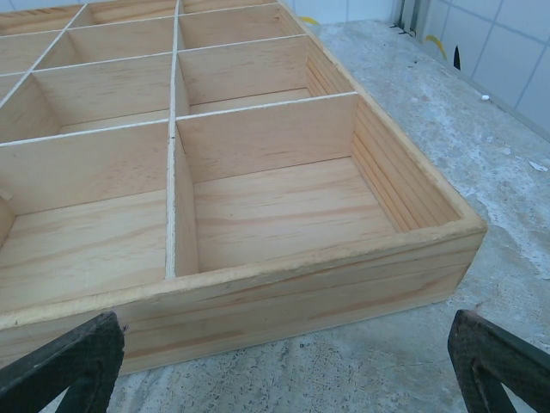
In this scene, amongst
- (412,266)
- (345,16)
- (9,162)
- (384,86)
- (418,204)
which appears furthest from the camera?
(345,16)

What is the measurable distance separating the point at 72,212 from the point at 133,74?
12.8 centimetres

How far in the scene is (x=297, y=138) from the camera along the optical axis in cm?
20.7

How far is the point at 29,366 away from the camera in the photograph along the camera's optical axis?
6.4 cm

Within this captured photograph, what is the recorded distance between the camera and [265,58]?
28.0cm

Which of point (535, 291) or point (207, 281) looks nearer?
point (207, 281)

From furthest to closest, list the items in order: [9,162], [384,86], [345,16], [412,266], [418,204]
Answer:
[345,16] > [384,86] > [9,162] > [418,204] > [412,266]

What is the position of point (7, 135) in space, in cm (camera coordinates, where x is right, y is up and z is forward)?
(-17.0, 4.5, 20.8)

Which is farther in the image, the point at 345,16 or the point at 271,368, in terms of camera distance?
the point at 345,16

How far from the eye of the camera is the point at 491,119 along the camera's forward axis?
0.867 feet

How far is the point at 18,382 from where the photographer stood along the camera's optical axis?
6.0cm

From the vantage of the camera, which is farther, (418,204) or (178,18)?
(178,18)

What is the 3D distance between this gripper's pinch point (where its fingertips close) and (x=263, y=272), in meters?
0.023

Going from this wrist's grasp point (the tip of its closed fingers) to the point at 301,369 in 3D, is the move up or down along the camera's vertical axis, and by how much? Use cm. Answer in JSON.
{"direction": "down", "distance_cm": 3.1}

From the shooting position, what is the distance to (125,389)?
0.134 metres

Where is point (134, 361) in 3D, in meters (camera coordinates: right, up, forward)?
(-0.057, -0.062, 0.133)

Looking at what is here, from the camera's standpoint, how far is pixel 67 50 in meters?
0.315

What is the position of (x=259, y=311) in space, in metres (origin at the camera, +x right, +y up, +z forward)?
(-0.007, -0.040, 0.128)

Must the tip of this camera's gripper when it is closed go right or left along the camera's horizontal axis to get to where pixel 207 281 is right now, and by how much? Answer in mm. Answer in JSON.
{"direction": "left", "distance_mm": 25}

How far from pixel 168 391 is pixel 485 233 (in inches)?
5.37

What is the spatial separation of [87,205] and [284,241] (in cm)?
12.5

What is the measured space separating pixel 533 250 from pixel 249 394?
0.515 ft

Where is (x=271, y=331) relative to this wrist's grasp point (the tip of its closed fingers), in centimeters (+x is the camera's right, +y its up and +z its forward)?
(-0.5, -1.7, 4.6)

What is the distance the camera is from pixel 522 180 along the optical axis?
0.690 ft

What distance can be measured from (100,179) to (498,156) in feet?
0.854

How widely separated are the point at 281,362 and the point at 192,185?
4.78 inches

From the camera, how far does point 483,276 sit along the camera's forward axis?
162 millimetres
